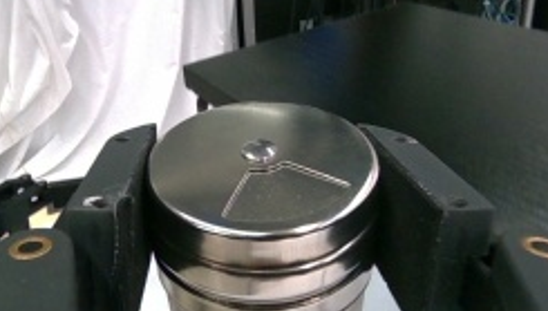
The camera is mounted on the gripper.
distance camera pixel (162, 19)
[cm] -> 170.4 centimeters
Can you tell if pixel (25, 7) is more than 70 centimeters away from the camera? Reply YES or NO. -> YES
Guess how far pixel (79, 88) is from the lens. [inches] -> 66.6 inches
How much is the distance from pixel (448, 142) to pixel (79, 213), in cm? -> 17.6 centimeters
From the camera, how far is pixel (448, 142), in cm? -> 21.3 centimeters
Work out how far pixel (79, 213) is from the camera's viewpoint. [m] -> 0.068 meters
